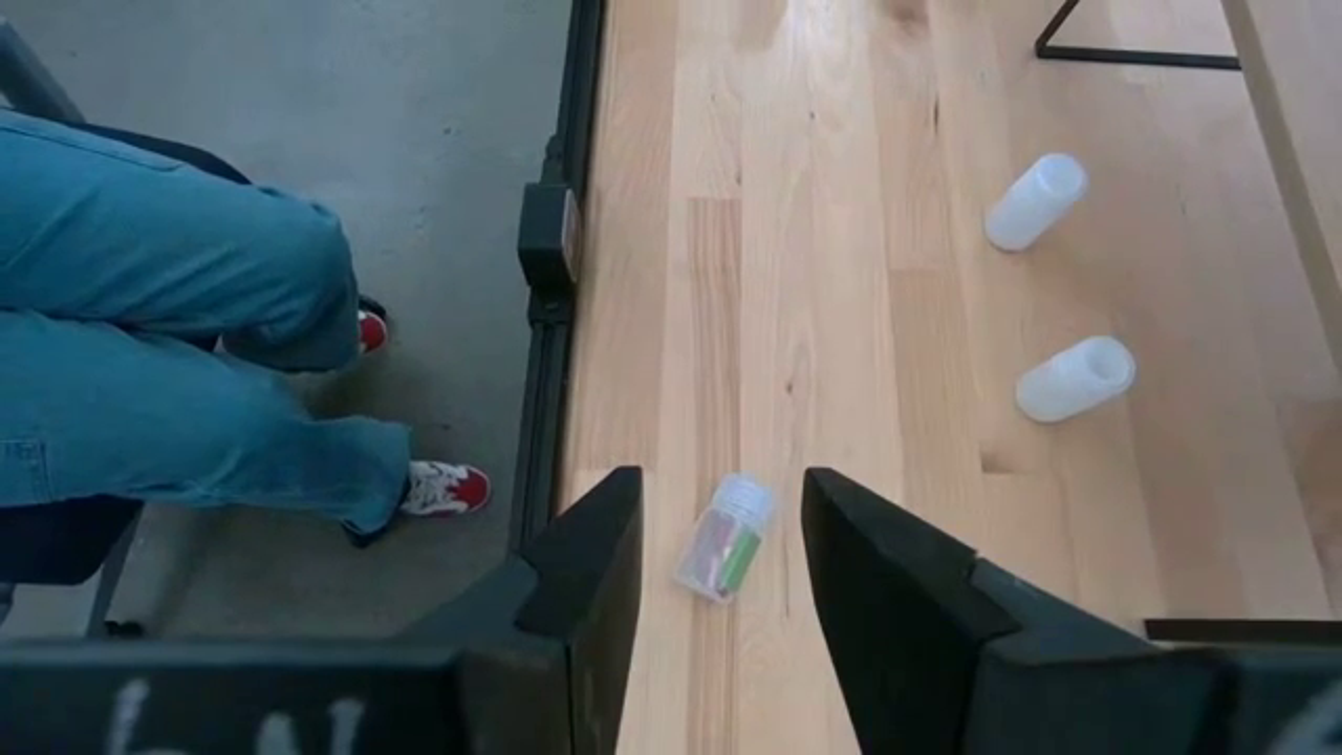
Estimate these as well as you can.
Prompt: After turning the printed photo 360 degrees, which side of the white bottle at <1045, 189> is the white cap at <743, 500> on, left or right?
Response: Left.

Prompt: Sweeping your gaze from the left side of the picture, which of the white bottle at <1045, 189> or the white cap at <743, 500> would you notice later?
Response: The white bottle.

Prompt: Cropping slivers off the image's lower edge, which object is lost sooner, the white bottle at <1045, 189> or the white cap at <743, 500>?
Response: The white cap.

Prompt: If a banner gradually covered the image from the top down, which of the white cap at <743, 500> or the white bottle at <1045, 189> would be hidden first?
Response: The white bottle.

